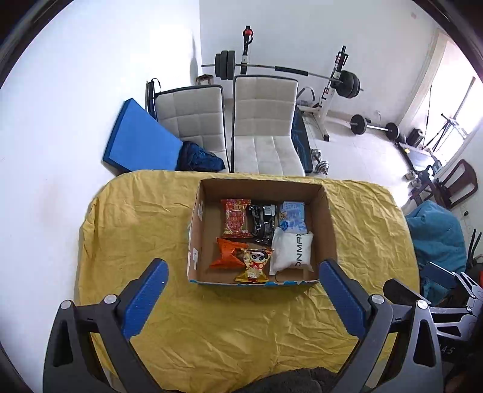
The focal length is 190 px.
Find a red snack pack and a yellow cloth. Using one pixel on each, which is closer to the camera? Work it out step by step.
Red snack pack: at (235, 208), depth ≈ 51.3 cm
Yellow cloth: at (203, 337), depth ≈ 37.6 cm
Comparison: 37.6 < 51.3
Answer: yellow cloth
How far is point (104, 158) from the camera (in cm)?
52.2
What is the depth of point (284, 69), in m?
1.423
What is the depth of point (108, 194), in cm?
52.2
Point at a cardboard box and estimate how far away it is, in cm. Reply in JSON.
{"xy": [208, 212], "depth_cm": 54.2}
